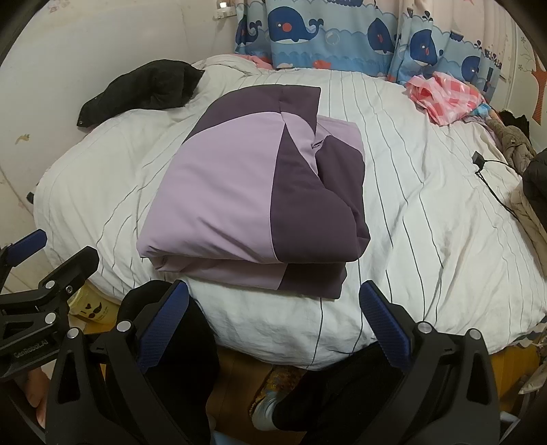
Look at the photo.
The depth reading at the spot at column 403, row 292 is 9 inches.
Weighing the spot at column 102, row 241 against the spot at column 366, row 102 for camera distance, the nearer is the spot at column 102, row 241.
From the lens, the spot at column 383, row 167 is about 16 inches away.
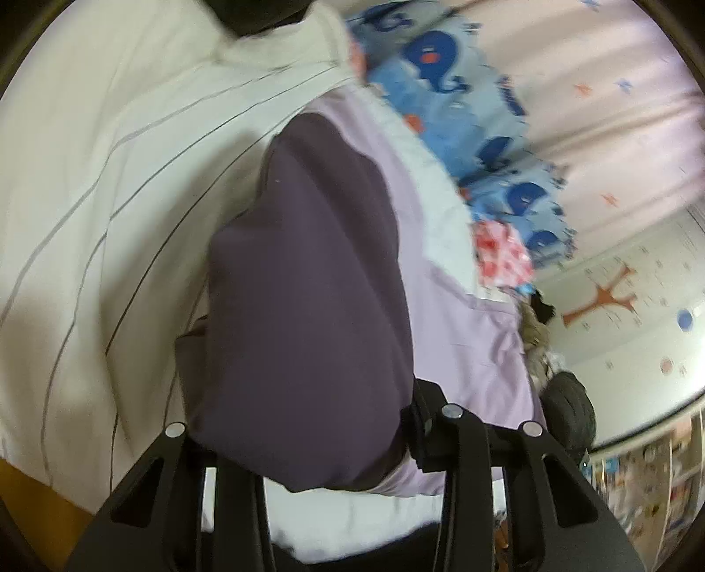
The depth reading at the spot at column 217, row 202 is 9 inches.
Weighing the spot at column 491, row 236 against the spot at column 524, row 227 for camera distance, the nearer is the spot at column 491, row 236.
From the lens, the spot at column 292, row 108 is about 16 inches away.
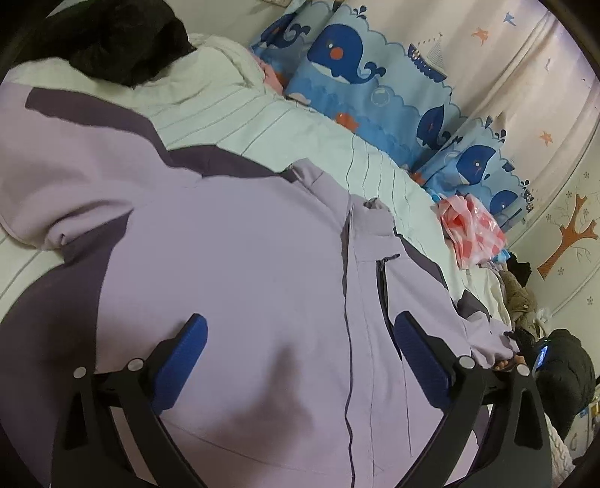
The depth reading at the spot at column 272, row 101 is 23 inches.
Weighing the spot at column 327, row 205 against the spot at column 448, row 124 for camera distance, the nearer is the spot at column 327, row 205.
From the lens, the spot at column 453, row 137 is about 29 inches away.
